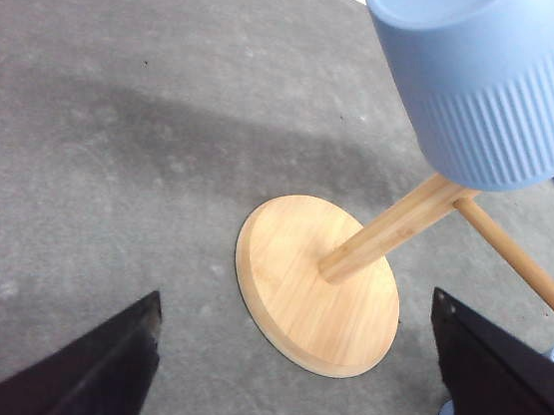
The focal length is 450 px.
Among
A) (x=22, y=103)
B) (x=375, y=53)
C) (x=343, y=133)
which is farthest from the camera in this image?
(x=375, y=53)

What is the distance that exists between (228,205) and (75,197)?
11.2 centimetres

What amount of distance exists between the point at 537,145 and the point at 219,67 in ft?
1.136

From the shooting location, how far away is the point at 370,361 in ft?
1.120

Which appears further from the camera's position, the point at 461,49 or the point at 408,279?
the point at 408,279

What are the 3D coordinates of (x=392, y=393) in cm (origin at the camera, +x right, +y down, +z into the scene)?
(8.9, 14.3, 35.1)

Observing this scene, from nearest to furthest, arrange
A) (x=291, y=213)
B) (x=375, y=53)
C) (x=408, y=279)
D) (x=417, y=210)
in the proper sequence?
(x=417, y=210), (x=291, y=213), (x=408, y=279), (x=375, y=53)

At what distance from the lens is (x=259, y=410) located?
0.290 m

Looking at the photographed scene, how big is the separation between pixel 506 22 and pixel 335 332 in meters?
0.253

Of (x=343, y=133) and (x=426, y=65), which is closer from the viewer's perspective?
(x=426, y=65)

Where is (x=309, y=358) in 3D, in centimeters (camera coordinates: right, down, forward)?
(2.3, 10.5, 31.8)

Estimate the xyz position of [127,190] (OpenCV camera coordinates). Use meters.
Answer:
(-0.106, -0.013, 0.328)

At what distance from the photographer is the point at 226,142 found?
406 millimetres

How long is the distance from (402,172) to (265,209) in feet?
0.770

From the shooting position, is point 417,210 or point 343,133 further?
point 343,133

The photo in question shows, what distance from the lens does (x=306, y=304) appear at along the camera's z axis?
1.109 ft

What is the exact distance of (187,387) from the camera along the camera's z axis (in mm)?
276

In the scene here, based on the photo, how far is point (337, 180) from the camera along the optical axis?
1.515 feet

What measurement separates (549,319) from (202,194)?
1.438ft

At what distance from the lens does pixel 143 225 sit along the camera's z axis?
12.54 inches

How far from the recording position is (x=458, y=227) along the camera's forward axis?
0.532 meters

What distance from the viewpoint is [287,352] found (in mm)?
318

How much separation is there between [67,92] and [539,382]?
13.99 inches
